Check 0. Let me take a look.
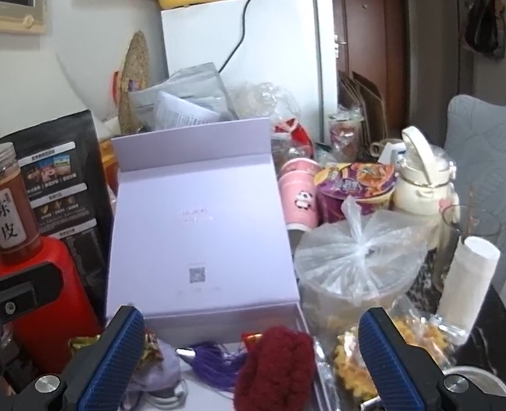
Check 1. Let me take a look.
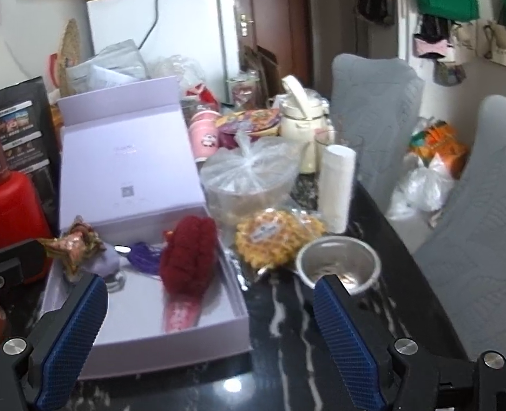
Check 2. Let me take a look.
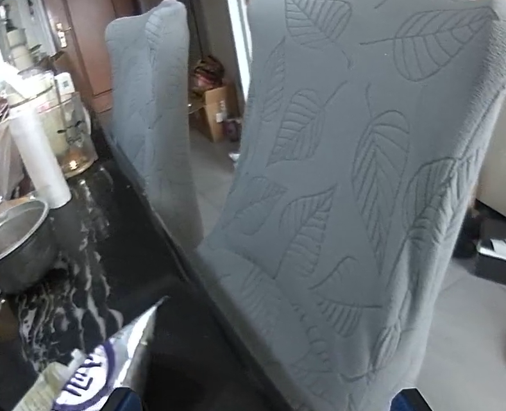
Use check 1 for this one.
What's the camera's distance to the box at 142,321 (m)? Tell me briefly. Looks like 0.366 metres.
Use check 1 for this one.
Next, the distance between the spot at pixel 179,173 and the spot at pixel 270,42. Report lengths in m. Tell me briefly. Around 3.712 metres.
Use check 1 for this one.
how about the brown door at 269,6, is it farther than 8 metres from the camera No.
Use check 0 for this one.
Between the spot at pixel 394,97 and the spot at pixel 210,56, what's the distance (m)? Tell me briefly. Looks like 3.263 metres.
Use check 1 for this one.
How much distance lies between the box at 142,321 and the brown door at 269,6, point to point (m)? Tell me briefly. Looks like 3.964 metres.
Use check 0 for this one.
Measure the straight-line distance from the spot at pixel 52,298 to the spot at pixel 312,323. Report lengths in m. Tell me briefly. About 0.302 metres.
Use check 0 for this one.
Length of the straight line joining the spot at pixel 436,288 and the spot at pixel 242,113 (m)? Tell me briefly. Around 0.520 metres, point to point.
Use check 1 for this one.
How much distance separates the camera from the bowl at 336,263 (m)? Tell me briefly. The depth is 0.412 metres.
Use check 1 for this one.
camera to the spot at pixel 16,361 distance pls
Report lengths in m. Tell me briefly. I'd say 0.062 metres.
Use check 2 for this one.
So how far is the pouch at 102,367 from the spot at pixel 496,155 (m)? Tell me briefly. The distance is about 1.505 metres.
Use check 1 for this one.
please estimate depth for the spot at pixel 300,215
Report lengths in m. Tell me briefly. It's roughly 0.458 metres from the lens.
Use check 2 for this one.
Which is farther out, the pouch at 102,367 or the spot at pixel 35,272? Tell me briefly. I think the spot at pixel 35,272.
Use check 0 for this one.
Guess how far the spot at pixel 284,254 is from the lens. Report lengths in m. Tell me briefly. 0.409 metres from the camera.
